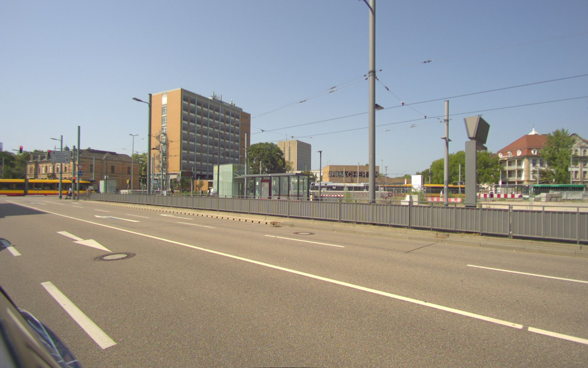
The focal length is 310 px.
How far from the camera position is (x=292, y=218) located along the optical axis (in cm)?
1399

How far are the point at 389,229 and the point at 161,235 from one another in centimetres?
762

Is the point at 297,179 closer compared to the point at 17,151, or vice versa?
the point at 297,179

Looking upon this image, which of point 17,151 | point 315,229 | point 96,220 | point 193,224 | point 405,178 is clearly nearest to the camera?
point 315,229

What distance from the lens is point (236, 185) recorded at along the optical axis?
35.9m

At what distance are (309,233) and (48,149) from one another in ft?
138

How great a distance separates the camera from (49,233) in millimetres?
10060

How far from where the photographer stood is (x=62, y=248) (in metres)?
7.46

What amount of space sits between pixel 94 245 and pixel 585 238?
1235 cm

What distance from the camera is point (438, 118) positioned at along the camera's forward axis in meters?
18.3

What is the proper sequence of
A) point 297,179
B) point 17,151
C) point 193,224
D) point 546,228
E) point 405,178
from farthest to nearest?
point 405,178 > point 17,151 > point 297,179 > point 193,224 > point 546,228

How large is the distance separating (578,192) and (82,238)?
7789 centimetres

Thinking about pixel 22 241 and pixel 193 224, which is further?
pixel 193 224

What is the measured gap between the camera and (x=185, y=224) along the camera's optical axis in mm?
13481

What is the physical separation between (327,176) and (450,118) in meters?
57.2

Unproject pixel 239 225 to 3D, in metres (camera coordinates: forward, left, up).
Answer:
(13.60, 2.24, -1.84)

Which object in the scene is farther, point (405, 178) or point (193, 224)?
point (405, 178)

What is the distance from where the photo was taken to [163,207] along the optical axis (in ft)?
73.5

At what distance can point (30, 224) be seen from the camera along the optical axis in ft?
41.6

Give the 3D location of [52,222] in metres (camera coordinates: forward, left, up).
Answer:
(13.39, 10.39, -1.67)

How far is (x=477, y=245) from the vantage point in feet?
28.3

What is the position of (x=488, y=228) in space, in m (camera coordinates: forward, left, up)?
(8.99, -5.84, -1.30)

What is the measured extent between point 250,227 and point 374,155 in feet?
18.8
